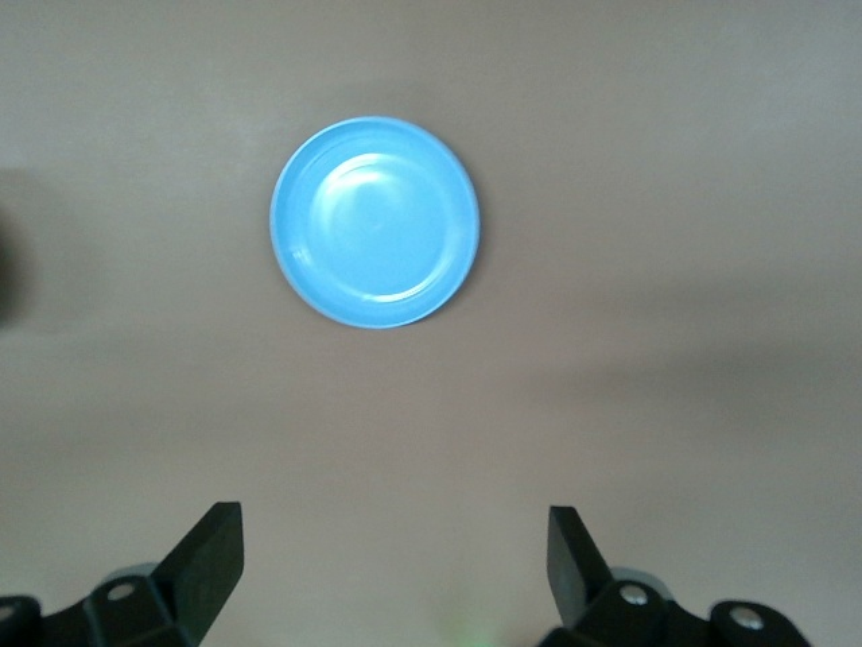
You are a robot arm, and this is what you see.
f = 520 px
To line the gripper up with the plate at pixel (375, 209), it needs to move 4.4 cm to the left.
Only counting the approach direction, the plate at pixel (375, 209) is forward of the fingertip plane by 36.3 cm.
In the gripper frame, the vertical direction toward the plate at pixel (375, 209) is up.
